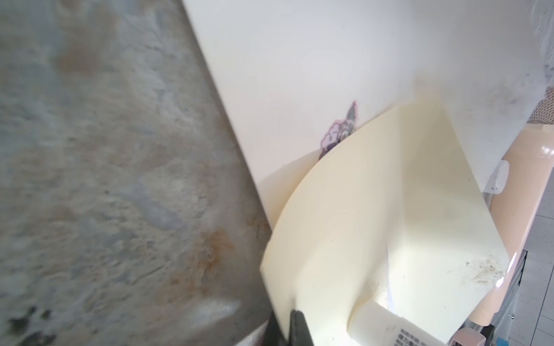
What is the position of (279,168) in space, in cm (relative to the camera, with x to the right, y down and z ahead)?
(0.1, -0.1, 8.5)

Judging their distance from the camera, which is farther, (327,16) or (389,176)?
(389,176)

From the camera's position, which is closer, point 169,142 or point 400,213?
point 169,142

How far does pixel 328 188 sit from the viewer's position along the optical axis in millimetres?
99

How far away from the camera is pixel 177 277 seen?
7.3 cm

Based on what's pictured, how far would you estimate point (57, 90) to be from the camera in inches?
2.04

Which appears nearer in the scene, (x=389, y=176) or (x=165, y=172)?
(x=165, y=172)

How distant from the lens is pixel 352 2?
0.286 ft

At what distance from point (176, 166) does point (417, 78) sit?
4.76 inches

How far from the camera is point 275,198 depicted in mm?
87

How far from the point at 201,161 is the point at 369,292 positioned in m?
0.12

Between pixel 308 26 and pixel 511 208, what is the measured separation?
0.28 metres

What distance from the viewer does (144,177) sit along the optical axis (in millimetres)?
63

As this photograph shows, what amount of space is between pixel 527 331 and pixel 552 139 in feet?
2.00

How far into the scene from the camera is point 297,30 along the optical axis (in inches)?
3.02

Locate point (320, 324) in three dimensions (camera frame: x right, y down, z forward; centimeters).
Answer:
(2.1, 6.9, 11.2)

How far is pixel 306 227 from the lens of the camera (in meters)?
0.10
